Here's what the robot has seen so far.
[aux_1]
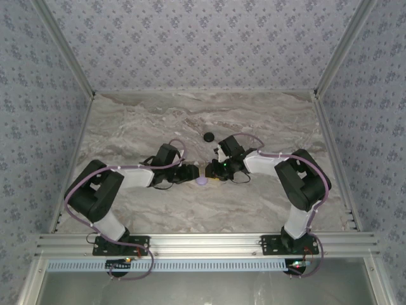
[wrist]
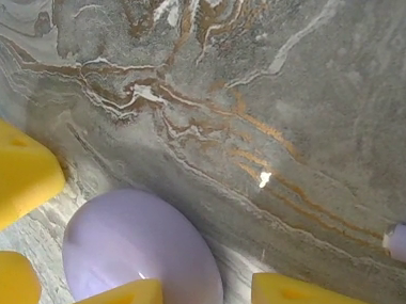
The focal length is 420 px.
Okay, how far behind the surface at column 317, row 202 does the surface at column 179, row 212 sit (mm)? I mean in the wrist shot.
24 mm
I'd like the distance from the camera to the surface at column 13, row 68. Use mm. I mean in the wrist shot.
144 mm
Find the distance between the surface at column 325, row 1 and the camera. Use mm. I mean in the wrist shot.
71 mm
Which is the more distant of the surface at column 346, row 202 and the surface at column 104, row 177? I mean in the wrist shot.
the surface at column 104, row 177
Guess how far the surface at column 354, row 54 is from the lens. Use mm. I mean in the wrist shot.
71 mm
